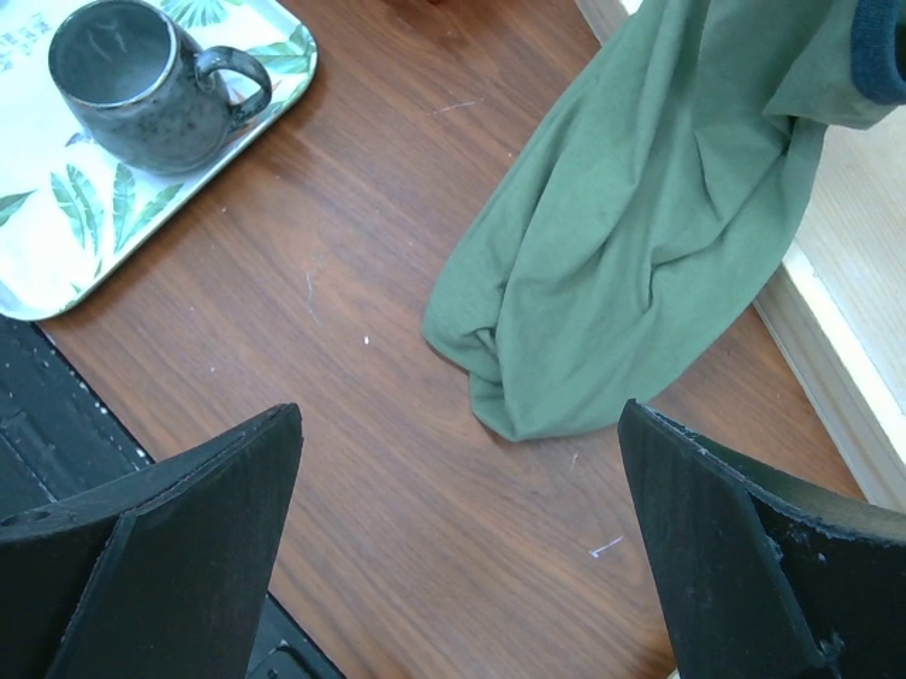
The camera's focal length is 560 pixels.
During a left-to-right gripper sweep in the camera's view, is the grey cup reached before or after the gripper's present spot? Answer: before
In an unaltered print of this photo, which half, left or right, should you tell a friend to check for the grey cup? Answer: left
